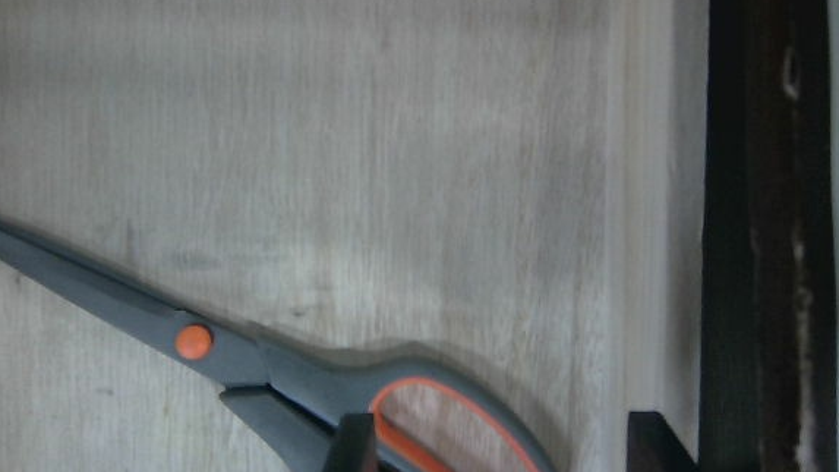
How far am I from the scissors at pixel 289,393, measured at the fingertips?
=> Roughly 7.2 cm
